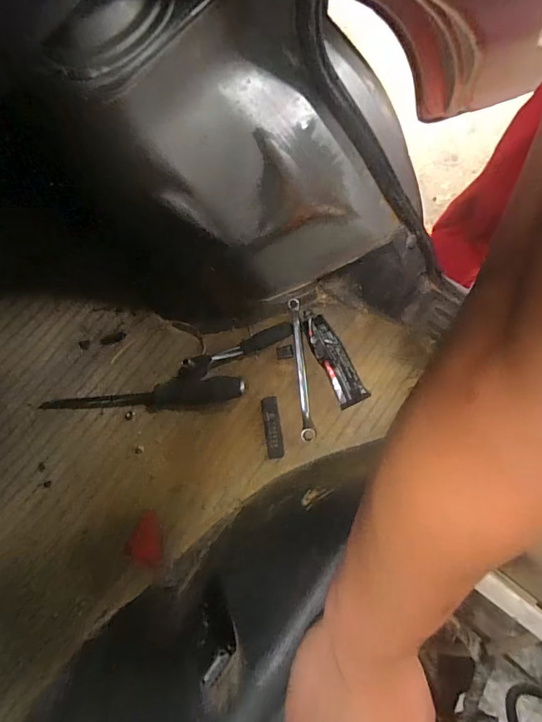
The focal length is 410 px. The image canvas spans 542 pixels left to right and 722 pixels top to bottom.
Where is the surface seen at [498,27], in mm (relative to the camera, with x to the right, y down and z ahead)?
(313, -459, 559)

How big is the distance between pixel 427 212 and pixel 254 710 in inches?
62.59

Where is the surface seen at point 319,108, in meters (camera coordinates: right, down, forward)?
(0.053, -0.280, 0.450)

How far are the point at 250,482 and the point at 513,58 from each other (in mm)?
778

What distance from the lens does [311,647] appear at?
27.8 cm

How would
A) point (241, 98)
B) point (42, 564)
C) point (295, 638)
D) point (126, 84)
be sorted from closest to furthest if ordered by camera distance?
point (295, 638) → point (126, 84) → point (241, 98) → point (42, 564)

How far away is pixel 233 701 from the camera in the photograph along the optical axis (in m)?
0.298

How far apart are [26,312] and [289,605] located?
498 millimetres

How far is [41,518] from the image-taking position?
50.6 cm

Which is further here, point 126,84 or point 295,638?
point 126,84

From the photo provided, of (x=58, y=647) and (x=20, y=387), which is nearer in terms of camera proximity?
(x=58, y=647)

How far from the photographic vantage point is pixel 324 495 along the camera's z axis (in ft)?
1.249

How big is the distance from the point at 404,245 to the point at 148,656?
23.22 inches

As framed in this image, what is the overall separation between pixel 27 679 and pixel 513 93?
45.86 inches

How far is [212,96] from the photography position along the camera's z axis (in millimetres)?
401

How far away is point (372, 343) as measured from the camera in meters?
0.558

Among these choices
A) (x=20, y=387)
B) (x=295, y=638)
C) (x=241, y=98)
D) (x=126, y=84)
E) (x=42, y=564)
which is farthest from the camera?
(x=20, y=387)

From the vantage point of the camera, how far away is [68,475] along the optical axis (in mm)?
521

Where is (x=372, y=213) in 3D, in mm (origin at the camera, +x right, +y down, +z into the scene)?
(133, -193, 529)

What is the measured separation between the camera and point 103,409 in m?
0.539

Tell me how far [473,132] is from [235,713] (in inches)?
73.70

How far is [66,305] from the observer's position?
1.852 ft

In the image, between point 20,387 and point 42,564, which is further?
point 20,387
